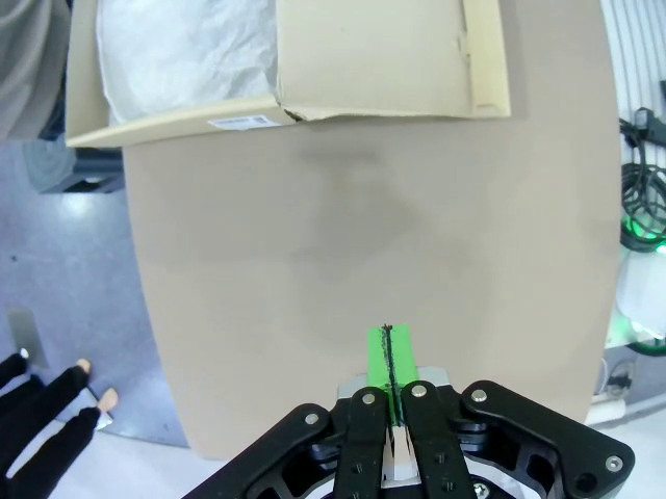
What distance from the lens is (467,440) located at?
9.8 cm

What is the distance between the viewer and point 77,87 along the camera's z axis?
0.911 ft

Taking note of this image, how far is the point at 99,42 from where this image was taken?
0.285m

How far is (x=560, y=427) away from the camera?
80 millimetres

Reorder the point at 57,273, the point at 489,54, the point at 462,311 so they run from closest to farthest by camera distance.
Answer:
the point at 489,54 < the point at 462,311 < the point at 57,273

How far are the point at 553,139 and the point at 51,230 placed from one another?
1931 millimetres

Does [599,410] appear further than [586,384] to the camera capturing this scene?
Yes

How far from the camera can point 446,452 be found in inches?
3.17

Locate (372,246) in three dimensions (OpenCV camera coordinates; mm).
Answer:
(39, -10, 403)

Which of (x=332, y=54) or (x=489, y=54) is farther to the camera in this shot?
(x=489, y=54)

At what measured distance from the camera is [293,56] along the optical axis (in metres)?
0.253

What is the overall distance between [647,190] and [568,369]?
32.1 centimetres

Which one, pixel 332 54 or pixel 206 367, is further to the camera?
pixel 206 367

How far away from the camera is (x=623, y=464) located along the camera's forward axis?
0.201 ft

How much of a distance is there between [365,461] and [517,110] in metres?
0.392

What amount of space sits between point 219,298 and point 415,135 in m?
0.287

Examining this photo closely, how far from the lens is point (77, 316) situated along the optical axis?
5.041ft

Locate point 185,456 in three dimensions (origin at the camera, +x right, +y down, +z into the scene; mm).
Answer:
(-770, 1033, 1648)

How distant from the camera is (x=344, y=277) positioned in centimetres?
41.3

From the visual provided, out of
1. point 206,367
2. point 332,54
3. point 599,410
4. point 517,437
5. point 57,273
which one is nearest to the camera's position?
point 517,437

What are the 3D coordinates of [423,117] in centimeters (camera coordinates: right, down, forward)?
(9.0, -14.3, 36.7)

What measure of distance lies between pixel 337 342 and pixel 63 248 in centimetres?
164.3

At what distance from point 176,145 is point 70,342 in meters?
1.784
